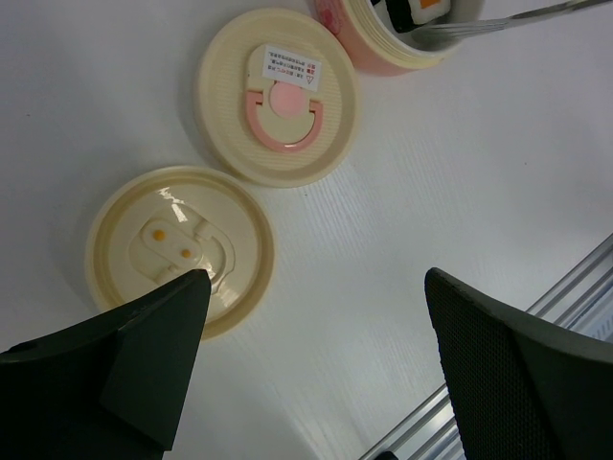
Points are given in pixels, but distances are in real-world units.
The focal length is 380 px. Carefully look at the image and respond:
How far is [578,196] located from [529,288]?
0.405ft

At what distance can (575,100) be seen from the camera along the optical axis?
1.314ft

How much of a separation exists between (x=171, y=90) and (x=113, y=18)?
1.89 inches

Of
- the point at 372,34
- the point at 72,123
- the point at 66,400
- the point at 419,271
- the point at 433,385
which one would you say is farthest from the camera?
the point at 433,385

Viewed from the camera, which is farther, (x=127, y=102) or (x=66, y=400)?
(x=127, y=102)

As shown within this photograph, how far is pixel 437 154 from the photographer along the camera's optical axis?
33.0 cm

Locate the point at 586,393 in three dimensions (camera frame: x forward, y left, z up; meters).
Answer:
(0.060, -0.044, -0.026)

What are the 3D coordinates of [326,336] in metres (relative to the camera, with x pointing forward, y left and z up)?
(0.308, -0.012, -0.087)

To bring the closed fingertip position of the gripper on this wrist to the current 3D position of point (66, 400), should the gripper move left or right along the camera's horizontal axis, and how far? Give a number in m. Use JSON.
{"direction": "left", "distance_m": 0.045}

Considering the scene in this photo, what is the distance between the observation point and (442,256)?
35.1 cm

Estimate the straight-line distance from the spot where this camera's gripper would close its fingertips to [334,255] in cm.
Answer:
15.2

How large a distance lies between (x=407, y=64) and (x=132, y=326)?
240mm

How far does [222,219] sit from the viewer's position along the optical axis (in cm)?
25.0

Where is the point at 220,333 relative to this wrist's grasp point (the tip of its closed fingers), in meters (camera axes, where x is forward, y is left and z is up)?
(0.103, 0.062, -0.050)

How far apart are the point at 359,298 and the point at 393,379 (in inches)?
3.66

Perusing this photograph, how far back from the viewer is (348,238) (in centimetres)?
30.3

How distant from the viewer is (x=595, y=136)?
1.396 feet

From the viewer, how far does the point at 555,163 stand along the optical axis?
0.402 metres

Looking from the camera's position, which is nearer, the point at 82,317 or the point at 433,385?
the point at 82,317

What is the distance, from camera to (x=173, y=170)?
0.742 feet

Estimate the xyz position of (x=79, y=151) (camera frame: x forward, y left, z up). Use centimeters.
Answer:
(21.6, 13.5, 4.6)

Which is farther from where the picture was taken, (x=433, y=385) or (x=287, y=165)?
(x=433, y=385)

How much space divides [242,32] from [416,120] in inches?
6.25

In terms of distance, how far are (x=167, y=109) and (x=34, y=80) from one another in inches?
2.70

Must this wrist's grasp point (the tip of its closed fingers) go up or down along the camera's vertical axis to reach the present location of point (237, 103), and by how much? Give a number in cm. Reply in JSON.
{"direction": "up", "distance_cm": 10.0}

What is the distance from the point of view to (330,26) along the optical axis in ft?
0.836

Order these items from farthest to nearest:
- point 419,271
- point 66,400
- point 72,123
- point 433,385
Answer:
point 433,385 > point 419,271 > point 72,123 > point 66,400
